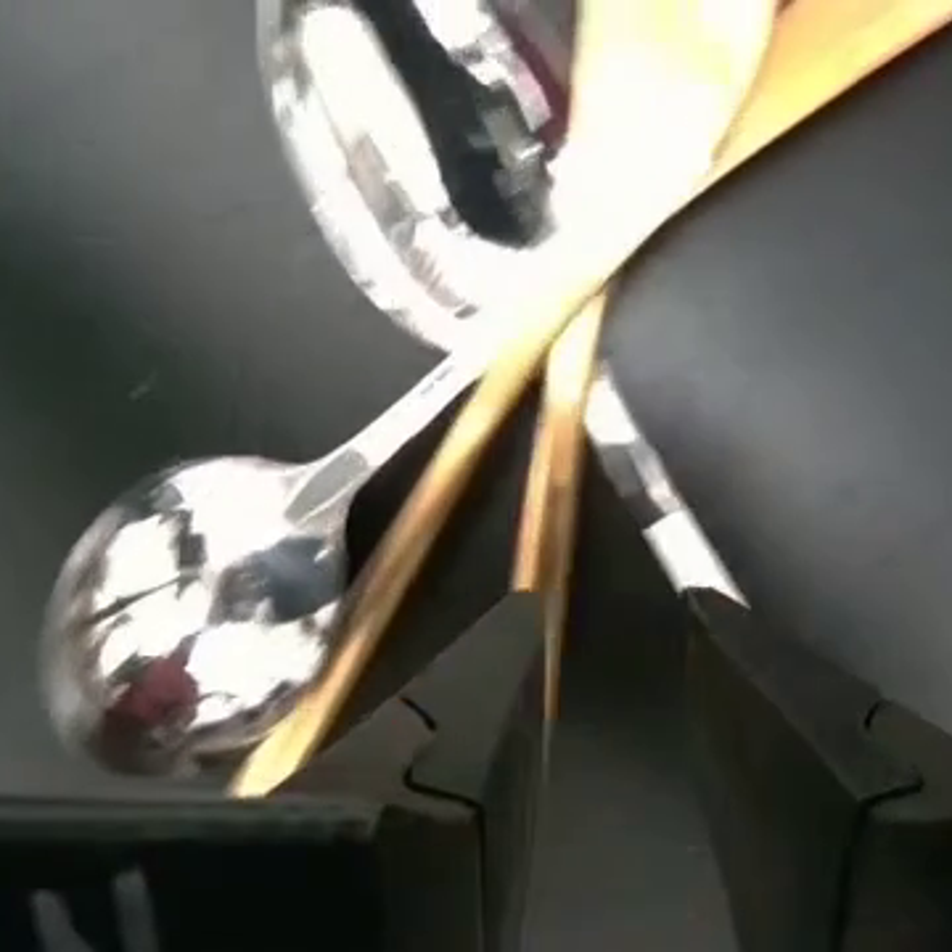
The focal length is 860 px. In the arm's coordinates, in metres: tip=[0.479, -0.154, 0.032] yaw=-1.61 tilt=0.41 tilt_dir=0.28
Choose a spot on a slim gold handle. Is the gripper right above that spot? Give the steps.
Slim gold handle: pixel (540, 540)
Going straight down, the gripper lands at: (617, 603)
Gap right in the image ~ -0.011 m
Gap up in the image ~ 0.010 m
Image right, in the arm's axes = (cos(yaw), sin(yaw)) = (cos(-1.61), sin(-1.61)) = (-0.039, -0.999)
Image up, in the arm's axes = (-sin(yaw), cos(yaw)) = (0.999, -0.039)
Move = gap right * image right + gap up * image up = -0.011 * (-0.039, -0.999) + 0.010 * (0.999, -0.039) = (0.010, 0.011) m
Target = tip + move = (0.479, -0.154) + (0.010, 0.011) = (0.489, -0.143) m
Length of the move = sqrt(0.010**2 + 0.011**2) = 0.015 m
Lined up (within 0.02 m)? 0.015 < 0.02, so yes
